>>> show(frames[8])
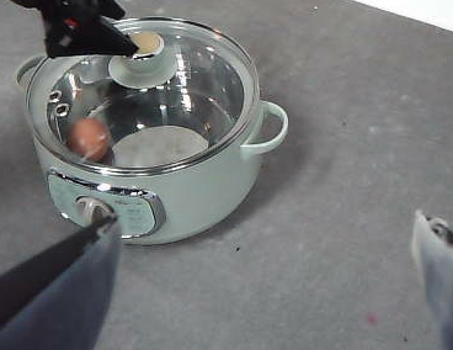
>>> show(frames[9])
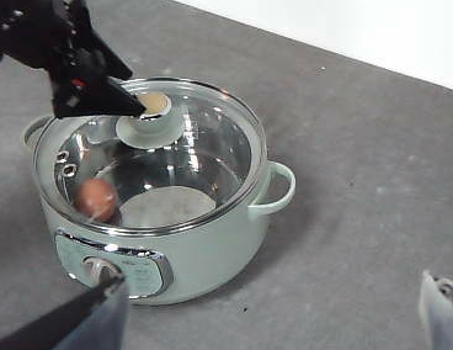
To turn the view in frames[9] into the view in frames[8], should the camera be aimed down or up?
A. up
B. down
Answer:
B
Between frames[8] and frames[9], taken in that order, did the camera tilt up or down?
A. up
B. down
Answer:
A
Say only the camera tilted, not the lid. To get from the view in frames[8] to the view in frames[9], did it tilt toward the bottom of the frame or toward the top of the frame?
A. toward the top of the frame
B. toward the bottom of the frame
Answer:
A
